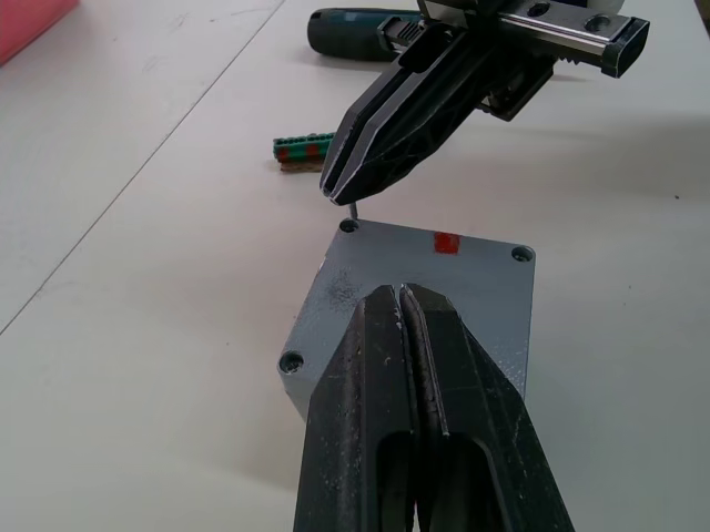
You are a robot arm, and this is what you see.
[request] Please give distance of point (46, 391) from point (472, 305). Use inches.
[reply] 8.1
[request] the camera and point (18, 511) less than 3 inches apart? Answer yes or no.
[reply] No
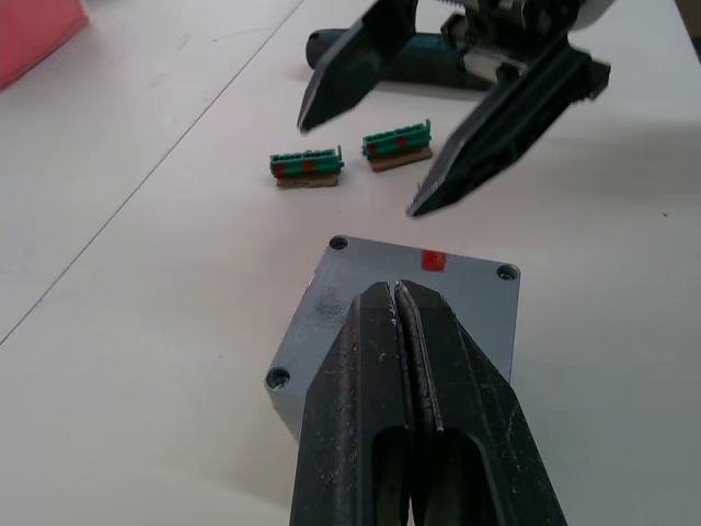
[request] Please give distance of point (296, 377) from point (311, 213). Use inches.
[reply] 6.1
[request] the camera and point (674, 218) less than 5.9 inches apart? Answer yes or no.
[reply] No
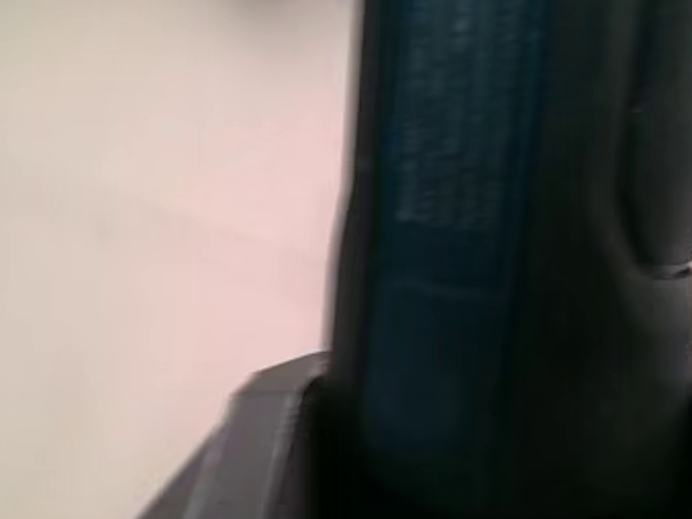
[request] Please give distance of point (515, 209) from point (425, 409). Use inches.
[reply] 0.8
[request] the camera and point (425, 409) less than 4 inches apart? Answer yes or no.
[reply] Yes
